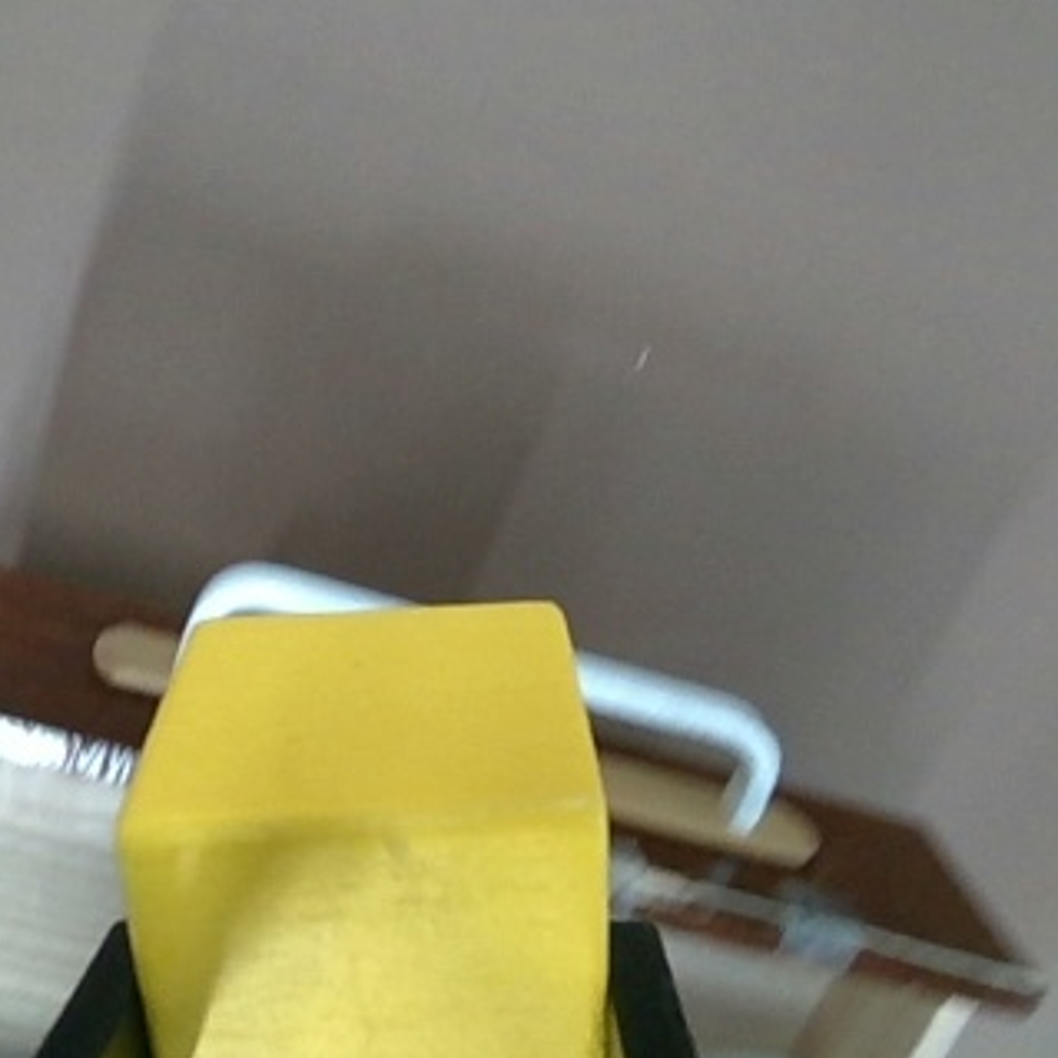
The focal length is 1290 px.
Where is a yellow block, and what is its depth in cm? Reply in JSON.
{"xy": [363, 890], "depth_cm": 12.8}
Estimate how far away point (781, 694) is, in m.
0.52
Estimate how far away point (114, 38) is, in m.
0.41
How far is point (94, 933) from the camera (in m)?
0.39
